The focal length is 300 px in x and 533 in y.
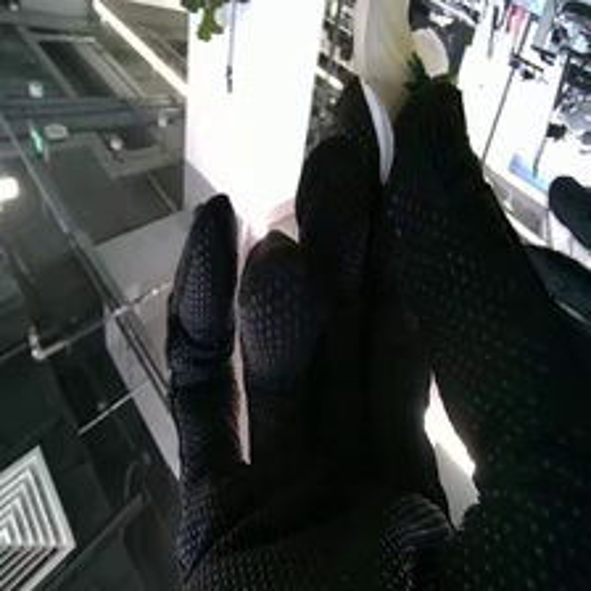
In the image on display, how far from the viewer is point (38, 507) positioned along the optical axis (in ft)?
5.396

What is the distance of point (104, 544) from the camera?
5.788ft

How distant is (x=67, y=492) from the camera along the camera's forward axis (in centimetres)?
182.1

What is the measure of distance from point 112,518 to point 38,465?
17.07 inches

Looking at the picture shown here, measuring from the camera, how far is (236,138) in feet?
9.697

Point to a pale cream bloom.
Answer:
(381, 46)

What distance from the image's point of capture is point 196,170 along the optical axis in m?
3.393

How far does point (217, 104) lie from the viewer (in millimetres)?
2959

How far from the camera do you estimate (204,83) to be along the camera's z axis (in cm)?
297.2

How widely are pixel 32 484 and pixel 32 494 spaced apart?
1.39 inches

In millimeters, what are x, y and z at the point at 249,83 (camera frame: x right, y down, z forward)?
(-454, -1067, 2706)

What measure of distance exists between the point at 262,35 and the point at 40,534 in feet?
7.989

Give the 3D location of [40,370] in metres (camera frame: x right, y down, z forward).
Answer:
(-1.808, 0.308, 2.075)

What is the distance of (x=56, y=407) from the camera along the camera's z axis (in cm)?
201.4
